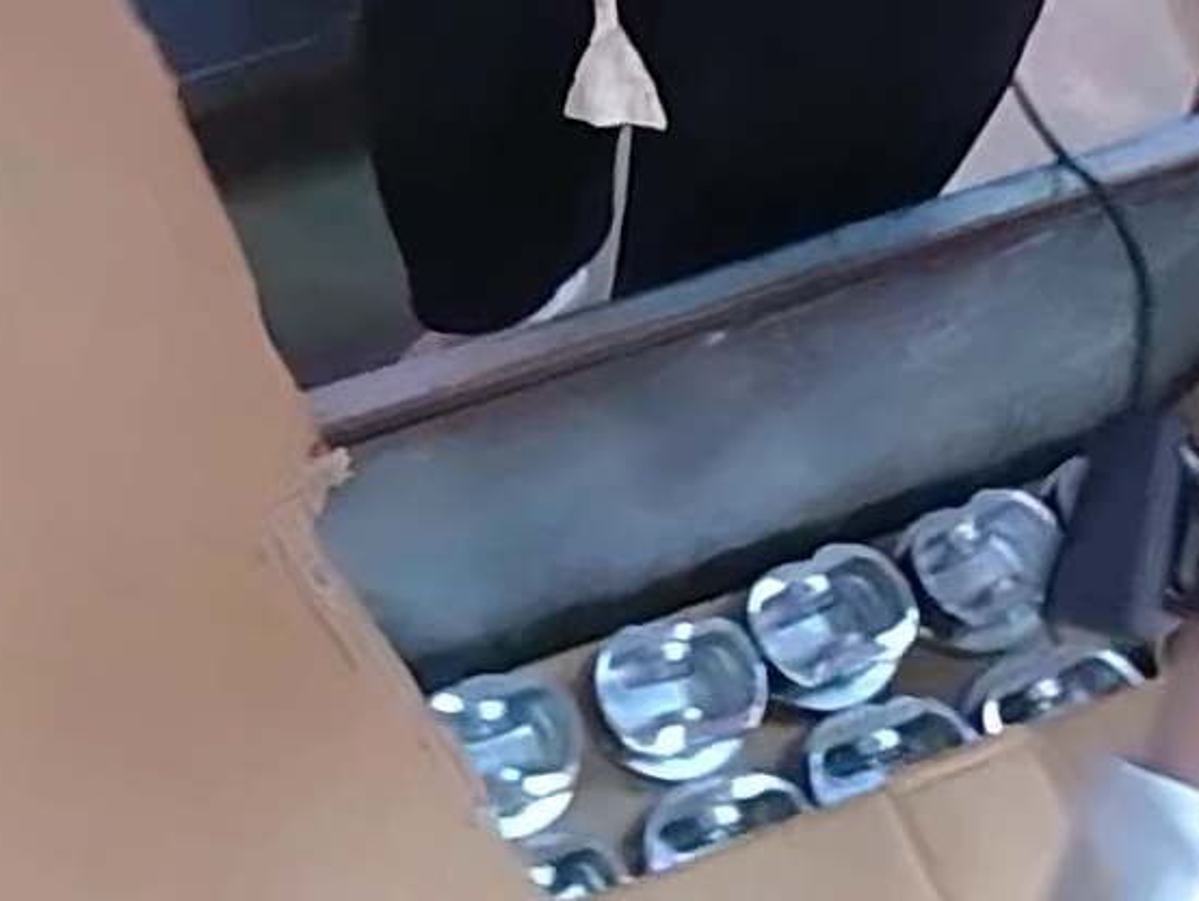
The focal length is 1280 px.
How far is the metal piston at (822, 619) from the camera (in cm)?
77.6
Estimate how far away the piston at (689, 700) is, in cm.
76.0
